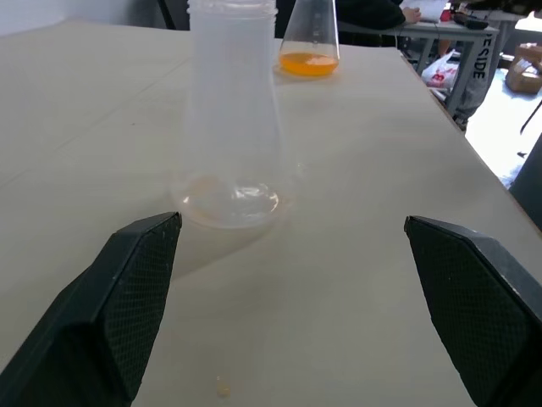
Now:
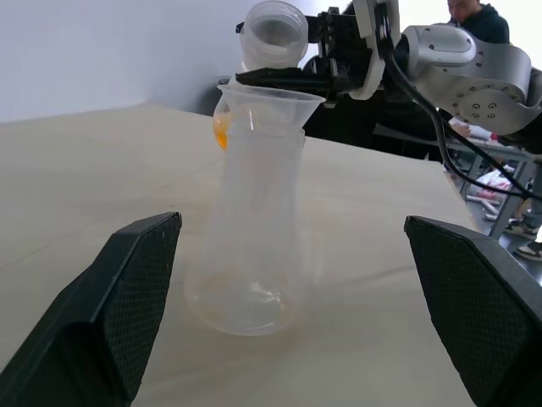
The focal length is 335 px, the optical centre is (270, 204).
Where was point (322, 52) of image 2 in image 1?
out of view
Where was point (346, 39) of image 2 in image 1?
out of view
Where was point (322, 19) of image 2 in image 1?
out of view
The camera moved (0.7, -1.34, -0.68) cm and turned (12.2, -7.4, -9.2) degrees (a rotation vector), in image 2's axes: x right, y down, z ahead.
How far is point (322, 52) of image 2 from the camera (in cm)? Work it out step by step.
Same point in image 1: out of view, so can't triangulate
Estimated depth ~ 25.0 cm
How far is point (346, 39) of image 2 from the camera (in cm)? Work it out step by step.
Same point in image 1: out of view, so can't triangulate
Estimated depth ~ 22.7 cm
